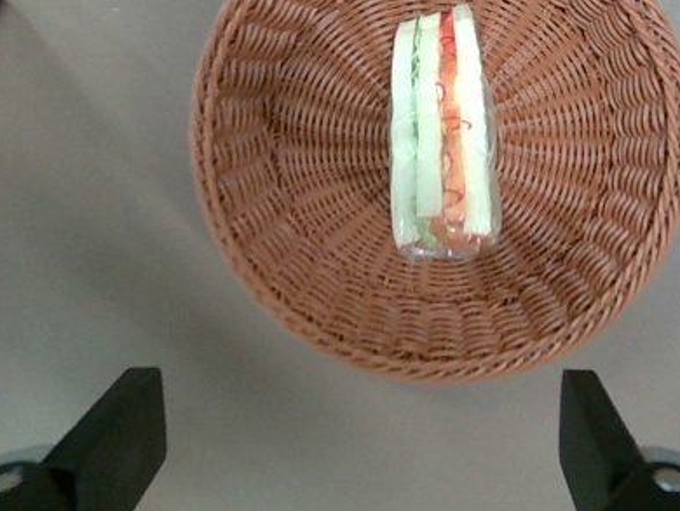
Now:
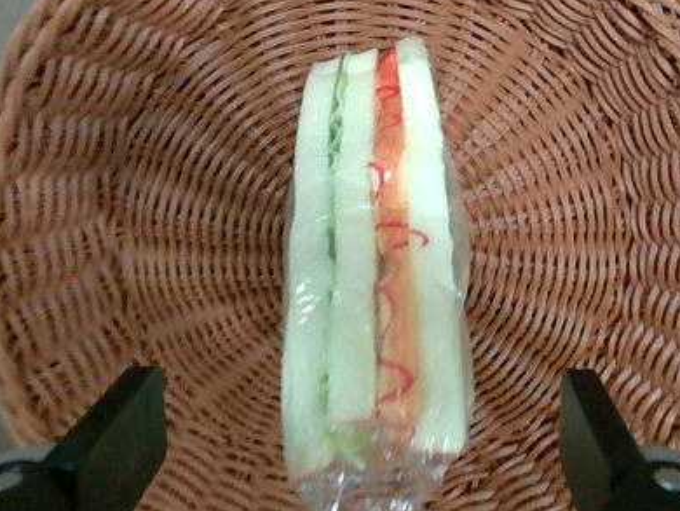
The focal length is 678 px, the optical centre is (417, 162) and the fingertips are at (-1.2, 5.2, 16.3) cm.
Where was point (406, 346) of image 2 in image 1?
[458, 180]
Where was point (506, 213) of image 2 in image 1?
[526, 118]
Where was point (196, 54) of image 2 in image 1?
[323, 19]
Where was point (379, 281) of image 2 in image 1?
[443, 148]
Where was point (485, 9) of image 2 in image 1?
out of view
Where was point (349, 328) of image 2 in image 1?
[427, 172]
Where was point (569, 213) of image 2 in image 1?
[569, 118]
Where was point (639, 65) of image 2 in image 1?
[609, 18]
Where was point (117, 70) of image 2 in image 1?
[276, 31]
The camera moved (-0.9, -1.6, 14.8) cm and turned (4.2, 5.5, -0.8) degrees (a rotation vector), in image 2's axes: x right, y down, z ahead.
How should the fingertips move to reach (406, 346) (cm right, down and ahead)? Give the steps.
In image 1: (458, 180)
Lens distortion: small
With the camera's turn undone = (458, 180) rotated by (-4.2, -5.5, 0.8) degrees = (392, 230)
Disparity in y = 230 - 346 = -116 px
Pixels from centre = 230 - 162 = 68 px
Depth = (focal length * move down - pixels from centre * move ahead) / disparity = (678 * (-1.6) - 68 * 14.8) / (-116) = (-1084.8 - 1006.4) / (-116) = -2091.2 / (-116) = 18.0 cm
Right of the camera = (x - centre x) * depth / focal length = (406 - 417) * 18.0 / 678 = -0.3 cm
Down from the camera = (y - centre y) * depth / focal length = (346 - 162) * 18.0 / 678 = 4.9 cm
From the fingertips = (right, down, depth) - fingertips = (-0.3, 4.9, 18.0) - (-1.2, 5.2, 16.3) = (0.9, -0.3, 1.7) cm
Would closing now pinch that exact spot? no
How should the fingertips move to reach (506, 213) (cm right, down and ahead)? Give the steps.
In image 1: (526, 118)
Lens distortion: small
With the camera's turn undone = (526, 118) rotated by (-4.2, -5.5, 0.8) degrees = (460, 169)
Disparity in x = 460 - 506 = -46 px
Pixels from centre = 460 - 417 = 43 px
Depth = (focal length * move right - pixels from centre * move ahead) / disparity = (678 * (-0.9) - 43 * 14.8) / (-46) = (-610.2 - 636.4) / (-46) = -1246.6 / (-46) = 27.1 cm
Right of the camera = (x - centre x) * depth / focal length = (506 - 417) * 27.1 / 678 = 3.6 cm
Down from the camera = (y - centre y) * depth / focal length = (213 - 162) * 27.1 / 678 = 2.0 cm
From the fingertips = (right, down, depth) - fingertips = (3.6, 2.0, 27.1) - (-1.2, 5.2, 16.3) = (4.8, -3.2, 10.8) cm
Would closing now pinch that exact spot? no
